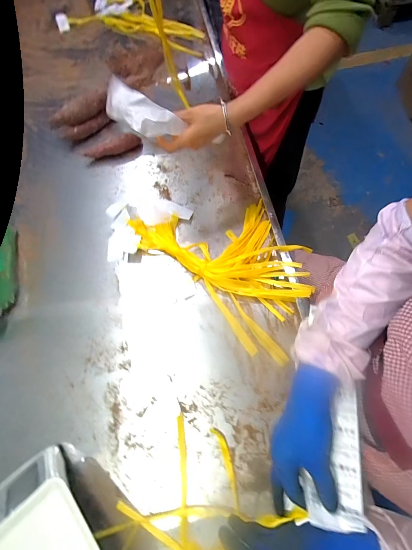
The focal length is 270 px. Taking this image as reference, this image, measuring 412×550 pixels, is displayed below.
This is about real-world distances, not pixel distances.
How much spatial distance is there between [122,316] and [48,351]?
6.73 inches

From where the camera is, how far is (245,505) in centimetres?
46.8

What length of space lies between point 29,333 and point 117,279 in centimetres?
22.5

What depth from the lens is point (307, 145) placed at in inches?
62.95

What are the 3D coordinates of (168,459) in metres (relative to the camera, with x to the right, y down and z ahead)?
(-0.069, 0.342, 0.510)

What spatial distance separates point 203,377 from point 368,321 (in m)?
0.341

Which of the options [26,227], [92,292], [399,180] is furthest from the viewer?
[399,180]

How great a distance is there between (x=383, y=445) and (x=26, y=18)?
1.586 meters

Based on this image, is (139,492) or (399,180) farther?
(399,180)

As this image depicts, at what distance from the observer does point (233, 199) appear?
2.309 ft

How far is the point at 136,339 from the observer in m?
0.600

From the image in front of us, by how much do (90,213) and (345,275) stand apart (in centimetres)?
62.1

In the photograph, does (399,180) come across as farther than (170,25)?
Yes

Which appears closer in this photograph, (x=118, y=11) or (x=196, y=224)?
(x=196, y=224)

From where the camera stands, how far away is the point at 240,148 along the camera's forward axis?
77.4cm

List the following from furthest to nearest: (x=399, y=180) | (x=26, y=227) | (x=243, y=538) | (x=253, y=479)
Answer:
(x=399, y=180) → (x=26, y=227) → (x=253, y=479) → (x=243, y=538)

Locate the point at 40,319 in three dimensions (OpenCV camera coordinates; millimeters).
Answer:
(-373, 101, 617)

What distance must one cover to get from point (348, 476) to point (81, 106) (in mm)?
954

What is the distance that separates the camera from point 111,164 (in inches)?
30.63

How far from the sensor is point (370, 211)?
1430 mm

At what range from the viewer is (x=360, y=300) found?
0.328 meters

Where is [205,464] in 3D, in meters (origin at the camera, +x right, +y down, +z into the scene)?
(-0.001, 0.344, 0.500)

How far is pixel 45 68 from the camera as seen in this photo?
2.965 ft
